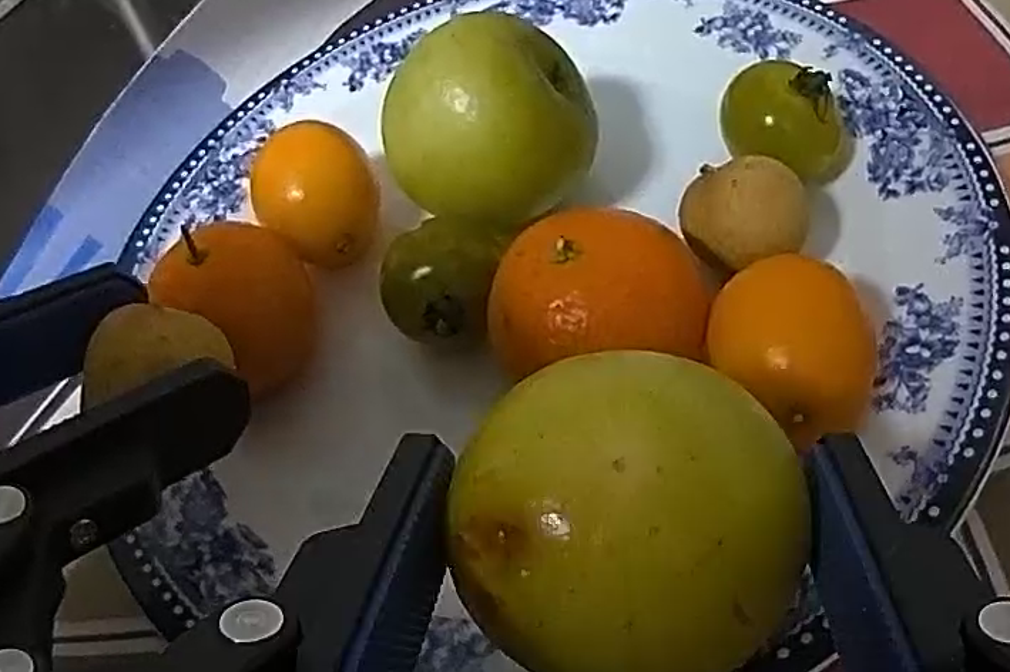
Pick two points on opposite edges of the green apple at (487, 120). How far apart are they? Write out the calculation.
Physical size: about 4.8 cm
Edge pixels: (393, 179), (576, 66)
Size in pixels = sqrt((576 - 393)^2 + (179 - 66)^2) = 215 px
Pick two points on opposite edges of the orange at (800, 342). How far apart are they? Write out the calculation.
Physical size: about 3.4 cm
Edge pixels: (732, 277), (868, 407)
Size in pixels = sqrt((868 - 732)^2 + (407 - 277)^2) = 188 px
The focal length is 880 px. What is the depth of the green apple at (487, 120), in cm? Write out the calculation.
Depth = focal length * physical size / size in pixels = 880 * 4.8 / 215 = 19.6 cm
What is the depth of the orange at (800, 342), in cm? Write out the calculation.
Depth = focal length * physical size / size in pixels = 880 * 3.4 / 188 = 15.9 cm
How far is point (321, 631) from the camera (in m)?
0.078
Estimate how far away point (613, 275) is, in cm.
15.6
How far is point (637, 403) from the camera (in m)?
0.105
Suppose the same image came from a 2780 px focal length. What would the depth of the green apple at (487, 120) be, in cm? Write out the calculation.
Depth = focal length * physical size / size in pixels = 2780 * 4.8 / 215 = 62.1 cm
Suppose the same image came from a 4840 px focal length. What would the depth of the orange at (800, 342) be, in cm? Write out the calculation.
Depth = focal length * physical size / size in pixels = 4840 * 3.4 / 188 = 87.5 cm
